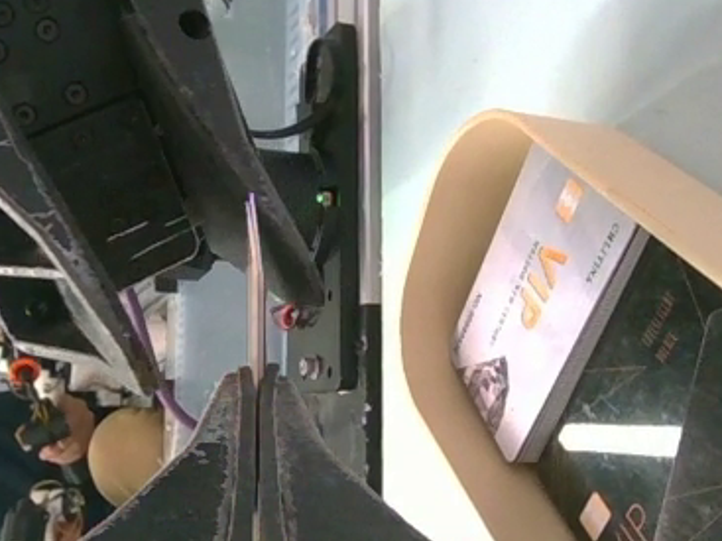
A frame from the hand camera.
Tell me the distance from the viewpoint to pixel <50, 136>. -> 21.8 centimetres.
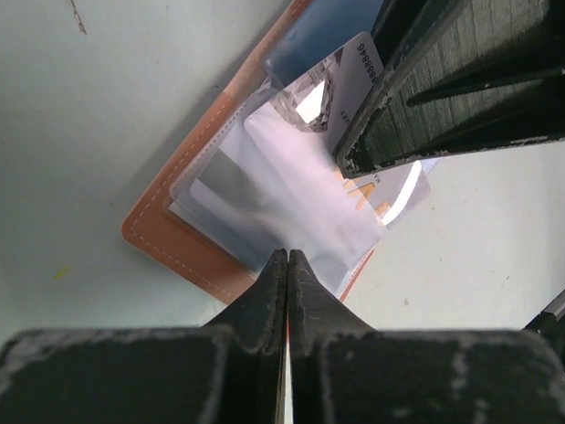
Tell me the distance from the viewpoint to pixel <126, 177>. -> 12.6 centimetres.
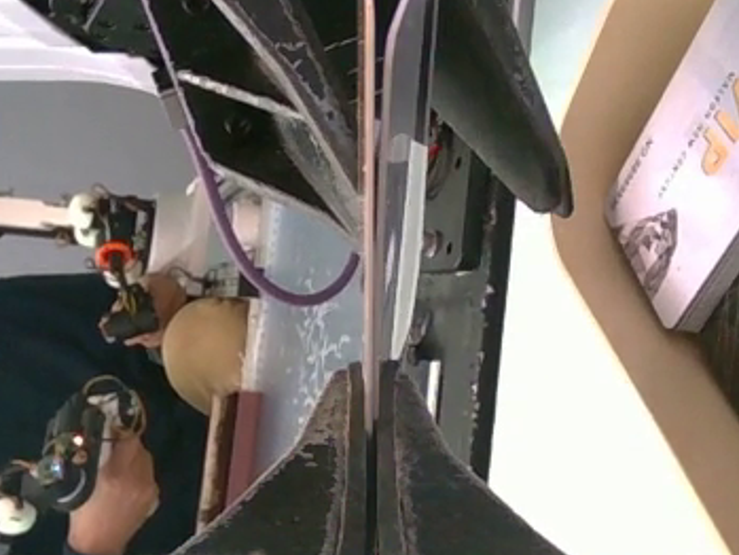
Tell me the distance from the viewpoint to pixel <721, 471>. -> 19.8 centimetres.
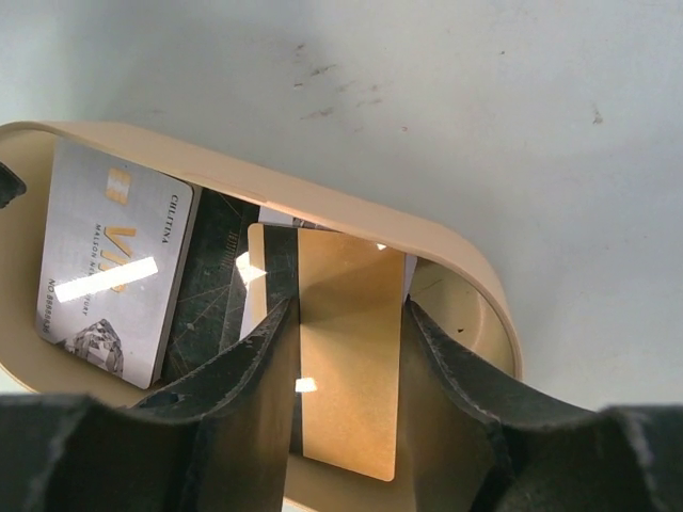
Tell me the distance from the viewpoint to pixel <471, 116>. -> 14.7 centimetres.
